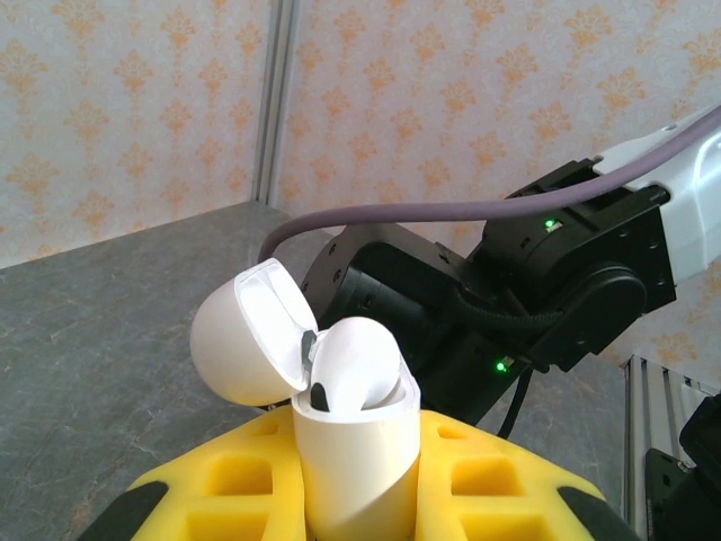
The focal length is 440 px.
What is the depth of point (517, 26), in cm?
61.3
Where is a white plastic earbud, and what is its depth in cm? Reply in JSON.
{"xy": [356, 360], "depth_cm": 7.2}
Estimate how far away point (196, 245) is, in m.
0.678
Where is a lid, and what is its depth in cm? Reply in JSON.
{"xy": [249, 327], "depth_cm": 7.6}
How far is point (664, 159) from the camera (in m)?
0.187
